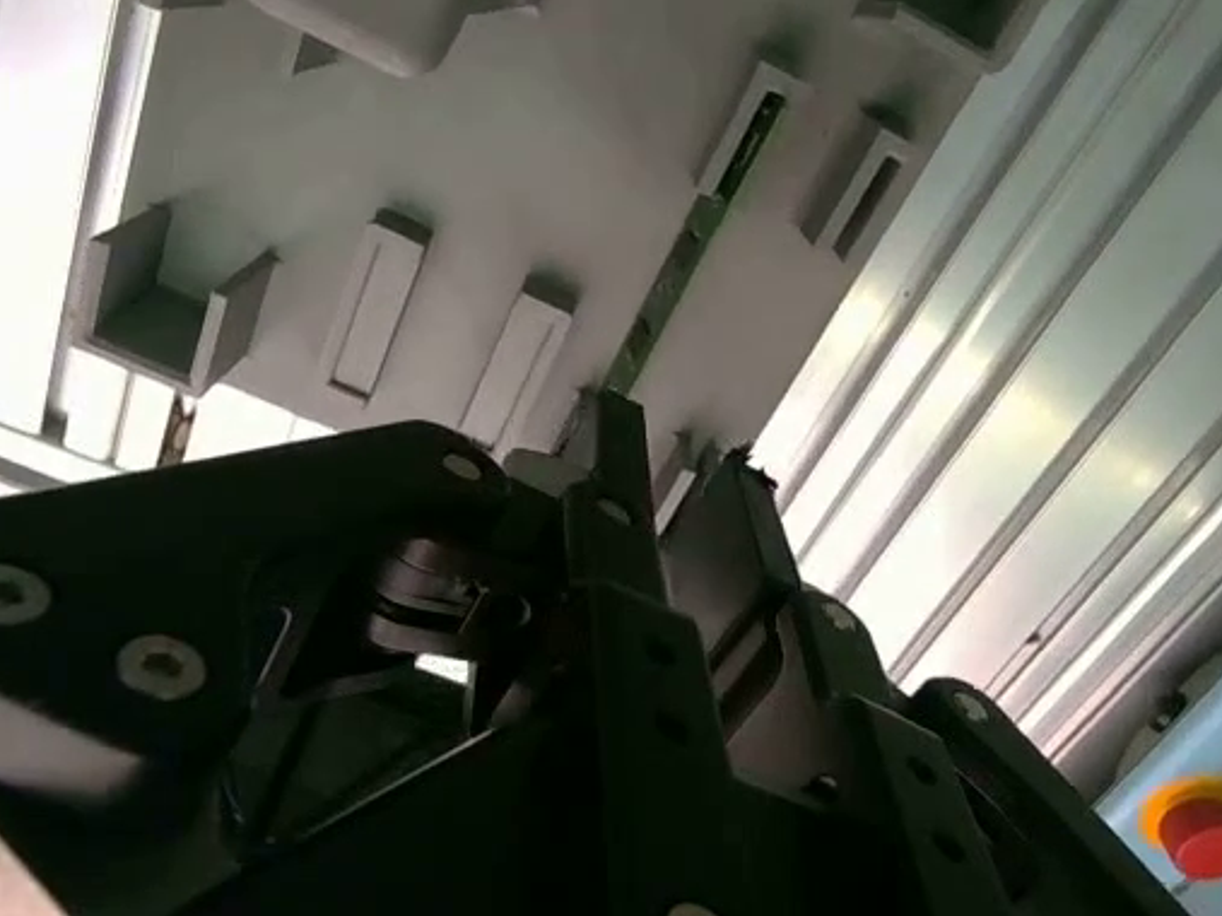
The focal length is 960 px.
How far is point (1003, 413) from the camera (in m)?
0.316
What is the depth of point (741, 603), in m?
0.127
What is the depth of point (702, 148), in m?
0.268
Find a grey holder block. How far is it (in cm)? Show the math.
Position in the image: (169, 336)
Edge pixels: (88, 260), (252, 335)
Size in pixels = √((252 - 88)² + (335 - 260)²) = 180 px
Physical size ≈ 4.8 cm
Distance = focal length · physical size / size in pixels = 960 · 4.8 / 180 = 25.6 cm
